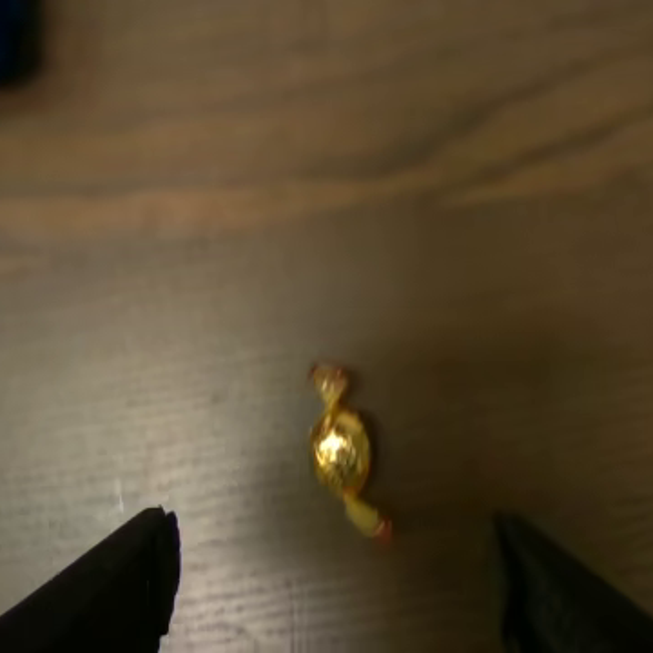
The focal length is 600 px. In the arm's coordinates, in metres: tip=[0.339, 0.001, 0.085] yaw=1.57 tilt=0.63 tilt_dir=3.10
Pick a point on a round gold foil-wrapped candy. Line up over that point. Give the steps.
Round gold foil-wrapped candy: pixel (340, 443)
Spot straight below the gripper: (332, 468)
Error right in the image ≈ 0.002 m
Error up in the image ≈ 0.007 m
Image right, in the arm's axes = (cos(yaw), sin(yaw)) = (cos(1.57), sin(1.57)) = (0.001, 1.000)
Image up, in the arm's axes = (-sin(yaw), cos(yaw)) = (-1.000, 0.001)
Move = error right · image right + error up · image up = 0.002 · (0.001, 1.000) + 0.007 · (-1.000, 0.001) = (-0.007, 0.002) m
New position = tip + move = (0.339, 0.001) + (-0.007, 0.002) = (0.332, 0.003) m
Distance to move = √((-0.007)² + 0.002²) = 0.007 m
Lined up before the move (within 0.02 m)? 0.007 < 0.02, so yes
